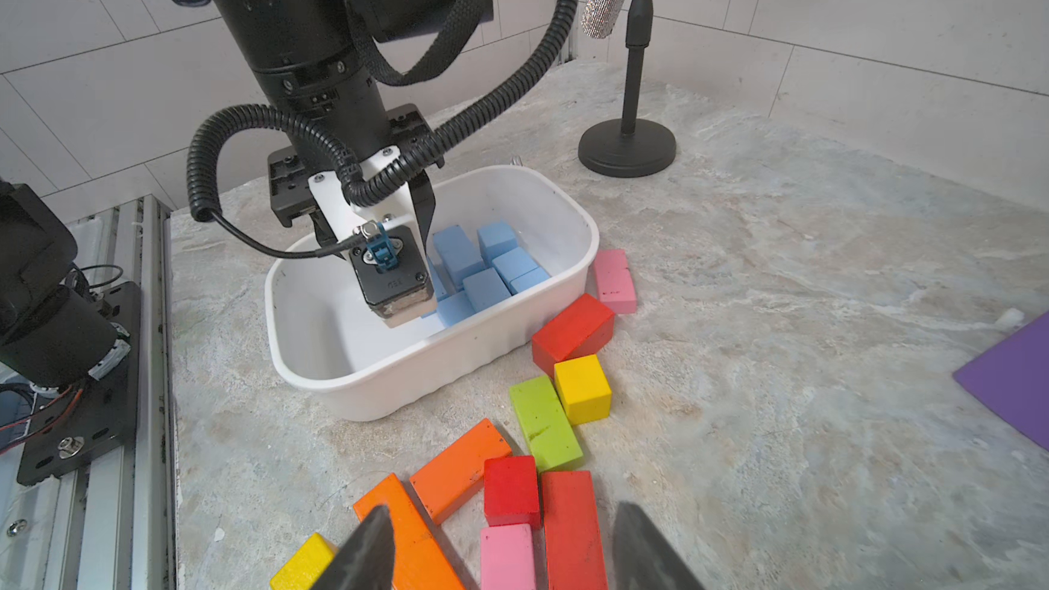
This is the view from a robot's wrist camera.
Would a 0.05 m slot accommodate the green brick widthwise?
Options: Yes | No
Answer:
Yes
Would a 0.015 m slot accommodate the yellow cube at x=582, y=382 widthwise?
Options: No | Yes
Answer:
No
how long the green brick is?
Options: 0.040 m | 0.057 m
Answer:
0.057 m
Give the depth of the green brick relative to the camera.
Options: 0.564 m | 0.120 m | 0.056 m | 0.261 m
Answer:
0.261 m
